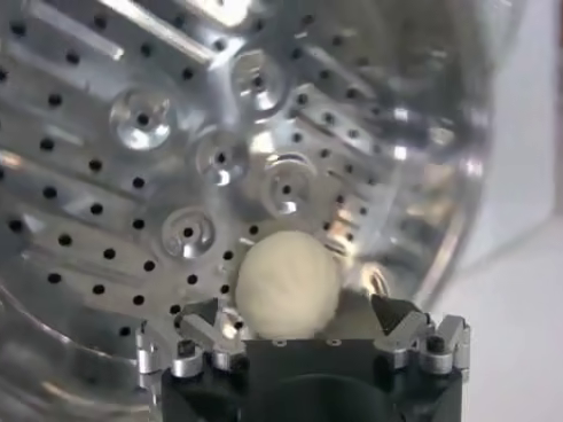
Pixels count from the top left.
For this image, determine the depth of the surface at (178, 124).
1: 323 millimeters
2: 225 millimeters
2

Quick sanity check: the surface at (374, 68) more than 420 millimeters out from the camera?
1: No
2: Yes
1

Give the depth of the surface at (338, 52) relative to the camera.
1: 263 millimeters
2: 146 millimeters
1

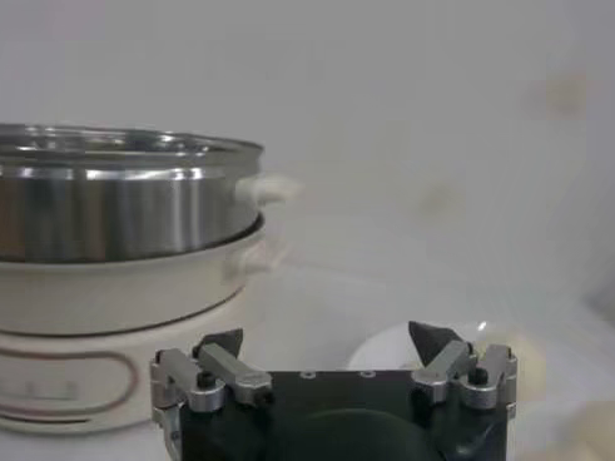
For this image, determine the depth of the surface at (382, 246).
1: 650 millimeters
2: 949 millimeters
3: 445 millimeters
1

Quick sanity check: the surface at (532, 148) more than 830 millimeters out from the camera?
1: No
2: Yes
1

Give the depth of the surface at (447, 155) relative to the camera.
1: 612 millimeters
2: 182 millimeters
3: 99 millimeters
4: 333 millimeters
1

